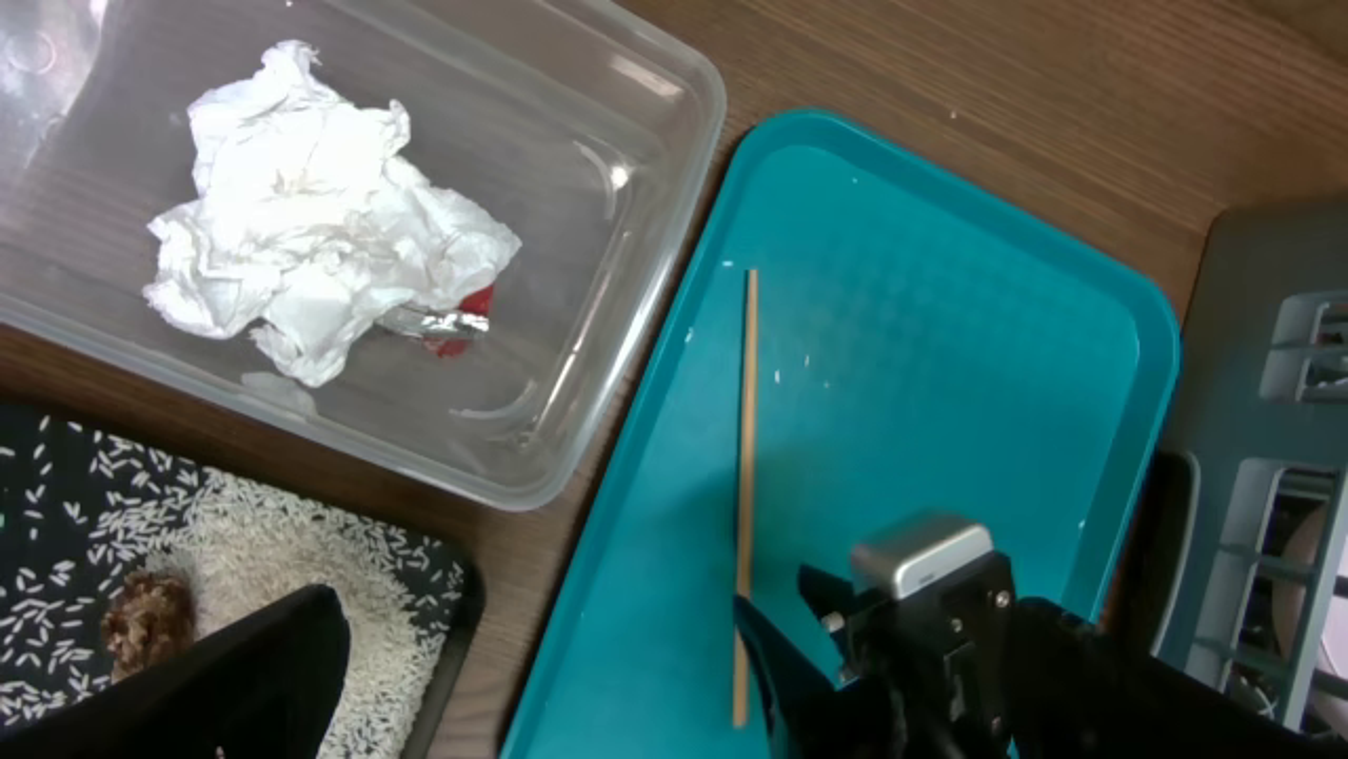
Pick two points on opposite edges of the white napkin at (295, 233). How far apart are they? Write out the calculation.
Physical span ≈ 11.5 cm
Opposite edges: (186, 330), (408, 136)
Span in the image = √((408 - 186)² + (330 - 136)²) = 295 px
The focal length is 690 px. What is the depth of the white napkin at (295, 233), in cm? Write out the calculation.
Depth = focal length · physical span / span in the image = 690 · 11.5 / 295 = 26.9 cm
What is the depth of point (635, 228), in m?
0.348
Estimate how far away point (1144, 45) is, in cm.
43.0
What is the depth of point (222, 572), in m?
0.307
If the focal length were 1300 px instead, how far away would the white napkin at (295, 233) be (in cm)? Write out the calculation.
Depth = focal length · physical span / span in the image = 1300 · 11.5 / 295 = 50.7 cm
